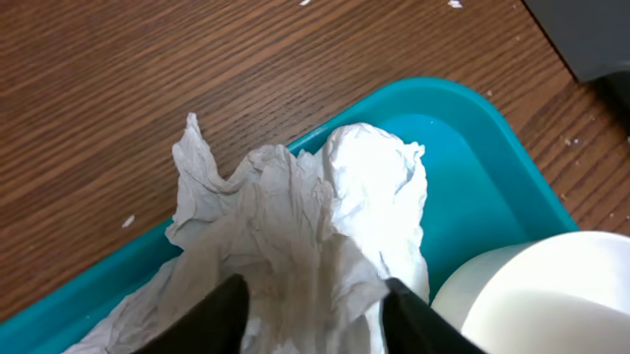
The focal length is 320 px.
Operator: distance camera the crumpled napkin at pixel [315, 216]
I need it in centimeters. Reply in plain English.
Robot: It's 11.5cm away.
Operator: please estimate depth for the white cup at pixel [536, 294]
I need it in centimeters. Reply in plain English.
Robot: Close to 11.6cm.
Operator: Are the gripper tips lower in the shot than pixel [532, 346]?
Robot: No.
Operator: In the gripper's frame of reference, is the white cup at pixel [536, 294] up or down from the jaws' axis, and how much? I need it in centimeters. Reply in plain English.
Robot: Jog 1.8cm down.
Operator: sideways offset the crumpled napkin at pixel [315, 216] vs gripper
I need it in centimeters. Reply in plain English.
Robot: Should be 0.1cm right.
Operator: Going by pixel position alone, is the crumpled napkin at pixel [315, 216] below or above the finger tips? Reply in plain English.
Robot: The crumpled napkin at pixel [315, 216] appears above the finger tips in the image.
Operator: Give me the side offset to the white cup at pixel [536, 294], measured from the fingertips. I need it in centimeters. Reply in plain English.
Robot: Close to 8.2cm right.
